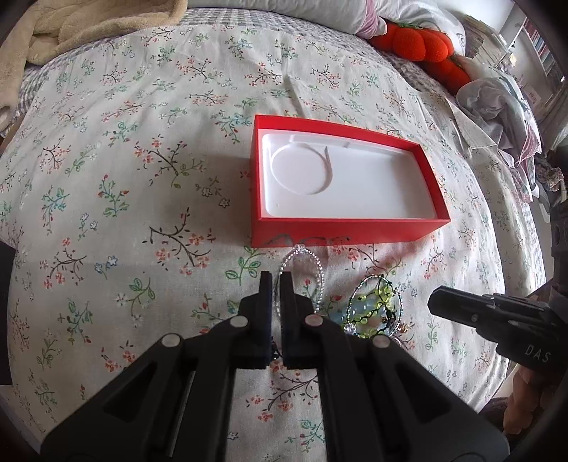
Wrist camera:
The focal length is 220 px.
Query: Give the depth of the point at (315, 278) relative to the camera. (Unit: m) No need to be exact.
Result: Depth: 0.17 metres.
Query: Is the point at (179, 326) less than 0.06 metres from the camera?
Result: no
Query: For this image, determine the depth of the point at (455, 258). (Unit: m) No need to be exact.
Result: 0.21 metres or so.
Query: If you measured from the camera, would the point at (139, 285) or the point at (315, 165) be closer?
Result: The point at (139, 285) is the nearer one.
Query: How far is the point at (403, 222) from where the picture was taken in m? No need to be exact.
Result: 0.14 metres.
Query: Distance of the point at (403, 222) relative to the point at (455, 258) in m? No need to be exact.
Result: I get 0.17 metres.
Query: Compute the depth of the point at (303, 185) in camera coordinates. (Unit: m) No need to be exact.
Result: Looks like 0.17 metres.
